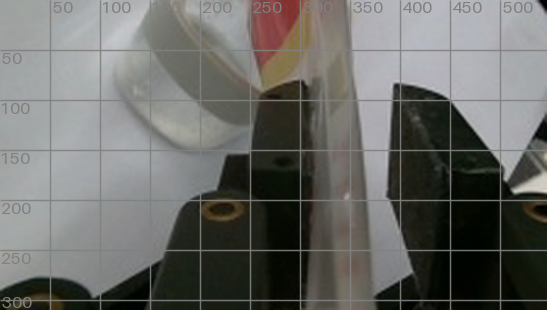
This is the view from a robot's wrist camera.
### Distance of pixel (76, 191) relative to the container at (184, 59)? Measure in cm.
About 10.0 cm.

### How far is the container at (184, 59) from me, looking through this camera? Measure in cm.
About 21.1 cm.

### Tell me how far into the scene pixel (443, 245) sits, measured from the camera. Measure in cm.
I'd estimate 8.0 cm.

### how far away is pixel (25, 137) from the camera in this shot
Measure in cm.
Depth: 26.1 cm.

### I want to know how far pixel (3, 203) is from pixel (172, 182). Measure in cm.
8.0 cm or so.

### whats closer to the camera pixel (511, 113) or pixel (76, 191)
That would be pixel (76, 191).

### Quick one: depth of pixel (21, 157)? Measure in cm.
Its depth is about 25.9 cm.

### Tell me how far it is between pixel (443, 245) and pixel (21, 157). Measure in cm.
Roughly 23.1 cm.

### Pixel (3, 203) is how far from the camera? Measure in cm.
Roughly 25.2 cm from the viewpoint.

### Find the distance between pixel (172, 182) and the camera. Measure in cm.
28.9 cm or so.

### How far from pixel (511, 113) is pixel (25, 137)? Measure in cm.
roughly 35.5 cm

